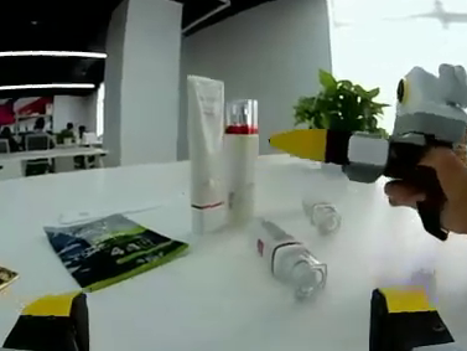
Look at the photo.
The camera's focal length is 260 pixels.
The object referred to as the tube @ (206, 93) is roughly 0.183 m long.
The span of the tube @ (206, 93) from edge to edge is 0.039 m.
